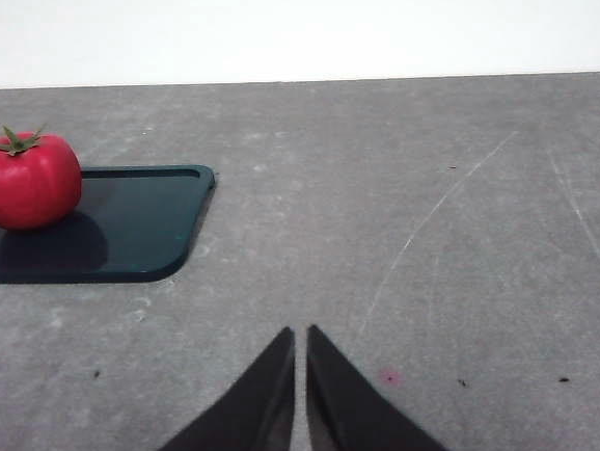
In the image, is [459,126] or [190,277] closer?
[190,277]

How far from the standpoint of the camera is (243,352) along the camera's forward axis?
10.43 inches

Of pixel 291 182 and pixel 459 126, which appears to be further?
pixel 459 126

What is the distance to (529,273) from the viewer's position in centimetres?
31.4

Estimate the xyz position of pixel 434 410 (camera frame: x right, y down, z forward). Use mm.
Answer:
(66, 91, 230)

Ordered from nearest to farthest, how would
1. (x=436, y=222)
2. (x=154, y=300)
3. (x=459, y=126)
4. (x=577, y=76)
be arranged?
(x=154, y=300) < (x=436, y=222) < (x=459, y=126) < (x=577, y=76)

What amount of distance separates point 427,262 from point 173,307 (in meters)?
0.17

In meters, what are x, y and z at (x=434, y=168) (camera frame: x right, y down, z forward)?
(0.127, -0.054, 0.444)

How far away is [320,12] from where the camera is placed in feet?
2.10

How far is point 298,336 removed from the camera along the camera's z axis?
0.897 feet

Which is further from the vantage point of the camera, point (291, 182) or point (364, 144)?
point (364, 144)

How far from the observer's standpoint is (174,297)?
1.001ft

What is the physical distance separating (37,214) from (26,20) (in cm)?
44.3

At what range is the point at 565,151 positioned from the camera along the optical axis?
18.44 inches

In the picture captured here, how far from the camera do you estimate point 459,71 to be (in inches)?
26.70

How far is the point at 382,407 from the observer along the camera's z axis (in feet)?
0.27

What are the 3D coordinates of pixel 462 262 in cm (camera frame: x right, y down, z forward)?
(11.3, 2.6, 32.6)

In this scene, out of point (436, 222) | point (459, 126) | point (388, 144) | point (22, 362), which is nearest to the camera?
point (22, 362)

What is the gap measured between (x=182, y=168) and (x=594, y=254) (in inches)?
13.60

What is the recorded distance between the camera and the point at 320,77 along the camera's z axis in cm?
68.4

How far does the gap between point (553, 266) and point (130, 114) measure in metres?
0.50

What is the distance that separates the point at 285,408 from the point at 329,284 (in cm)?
21.1

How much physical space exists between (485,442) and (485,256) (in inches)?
5.74
